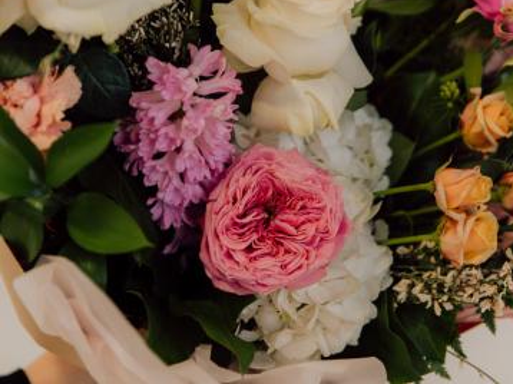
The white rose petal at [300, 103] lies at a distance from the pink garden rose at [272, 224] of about 69 millimeters.
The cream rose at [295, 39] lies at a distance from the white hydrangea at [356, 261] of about 151 millimeters.
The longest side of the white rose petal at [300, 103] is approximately 56 millimeters.
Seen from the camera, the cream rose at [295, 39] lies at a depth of 641 millimeters.
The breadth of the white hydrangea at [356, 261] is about 153 millimeters.
